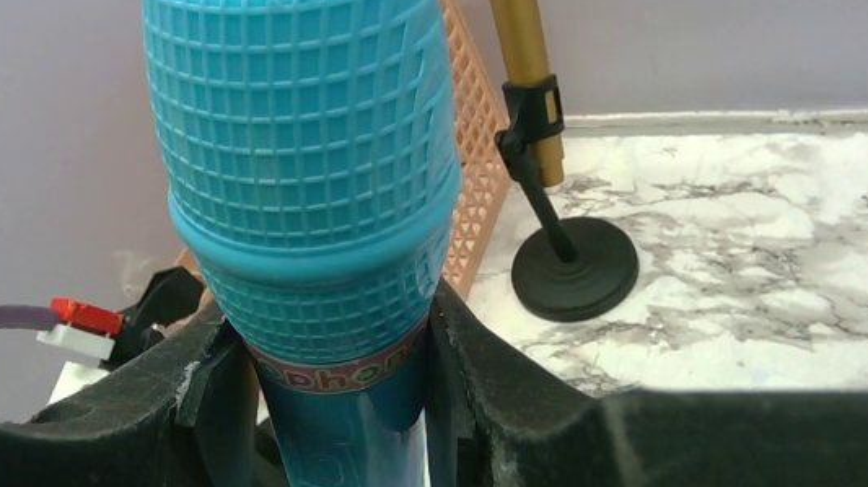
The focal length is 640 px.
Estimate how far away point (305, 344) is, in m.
0.099
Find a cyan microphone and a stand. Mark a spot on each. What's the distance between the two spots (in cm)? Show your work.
Cyan microphone: at (297, 43), depth: about 7.0 cm
Stand: at (575, 267), depth: about 56.2 cm
Difference across the image: about 19.8 cm
Depth difference = 56.2 - 7.0 = 49.2 cm
Straight-line distance = sqrt(difference across the image^2 + depth difference^2) = sqrt(19.8^2 + 49.2^2) = 53.0 cm
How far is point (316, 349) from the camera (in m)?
0.099
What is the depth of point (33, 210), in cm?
67.9
